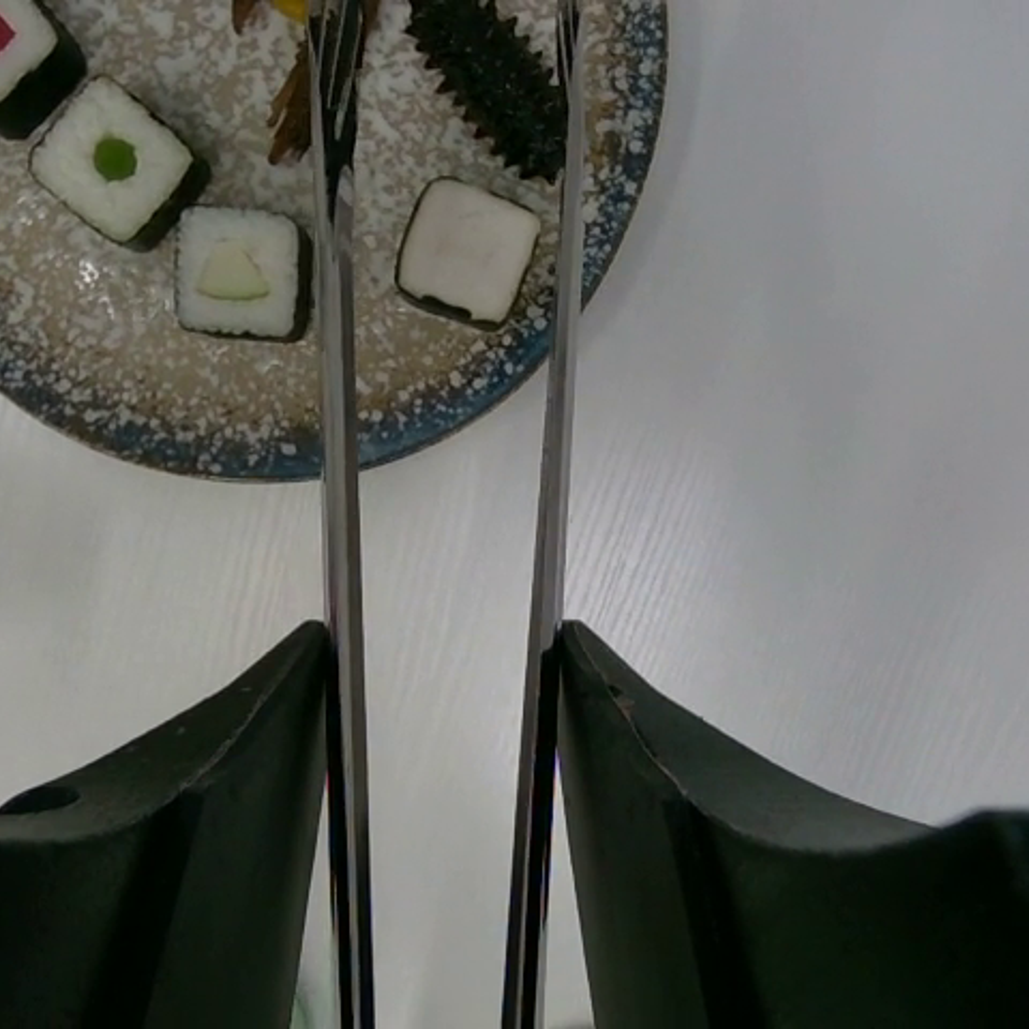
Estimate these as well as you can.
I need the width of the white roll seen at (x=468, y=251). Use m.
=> 0.041 metres.
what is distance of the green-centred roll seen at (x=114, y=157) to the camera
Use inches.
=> 10.5 inches.
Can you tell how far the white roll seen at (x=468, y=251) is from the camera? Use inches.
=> 10.6 inches.
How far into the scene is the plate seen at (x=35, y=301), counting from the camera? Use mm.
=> 296 millimetres.
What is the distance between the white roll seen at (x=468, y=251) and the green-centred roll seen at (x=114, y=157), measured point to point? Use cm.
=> 11.8 centimetres.
